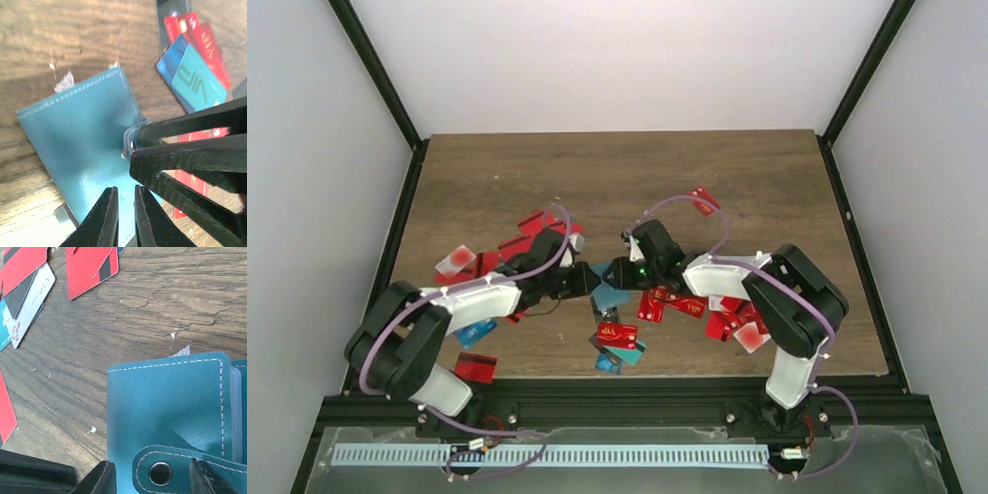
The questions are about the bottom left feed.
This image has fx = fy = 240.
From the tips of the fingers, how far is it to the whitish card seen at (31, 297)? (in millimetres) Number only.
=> 205
